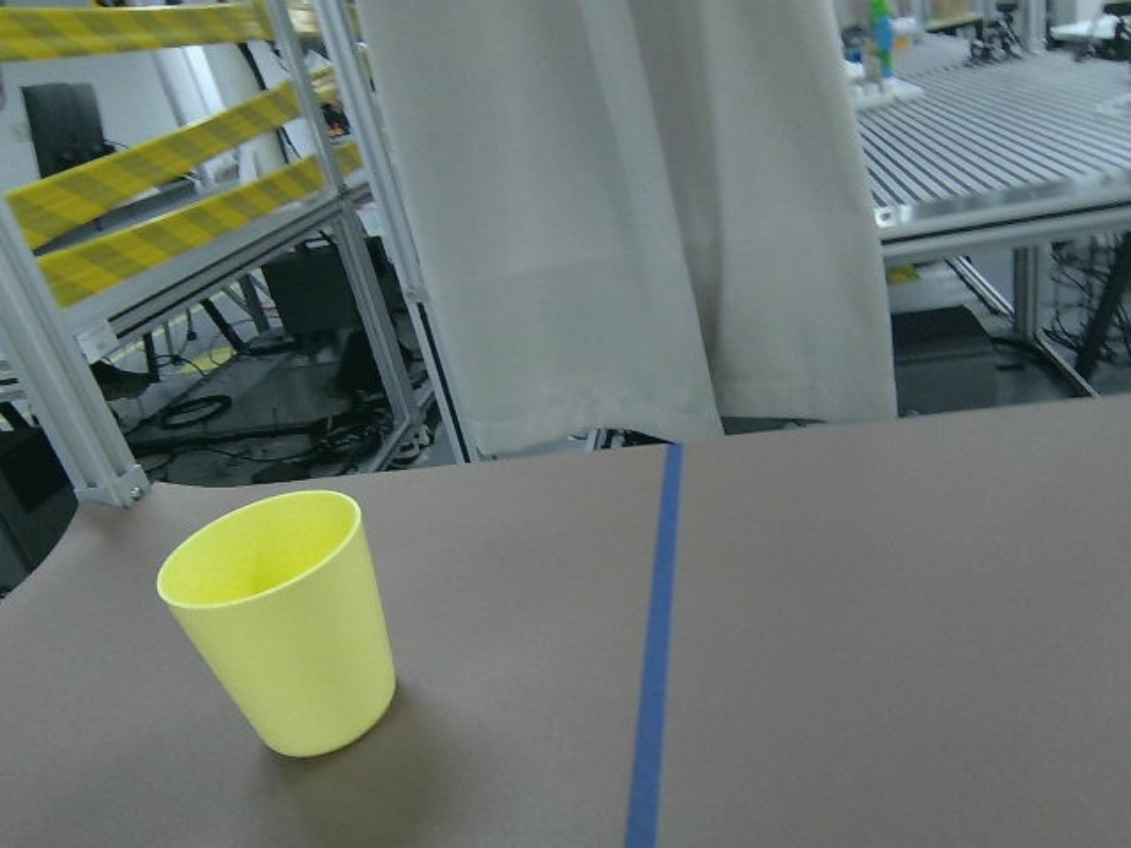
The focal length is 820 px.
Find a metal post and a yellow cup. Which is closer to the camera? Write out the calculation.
Metal post: pixel (60, 387), depth ≈ 57.8 cm
Yellow cup: pixel (265, 605), depth ≈ 30.4 cm
Depths: 30.4 < 57.8
Answer: yellow cup
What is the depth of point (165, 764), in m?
0.357
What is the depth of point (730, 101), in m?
0.571
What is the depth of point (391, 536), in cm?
52.0
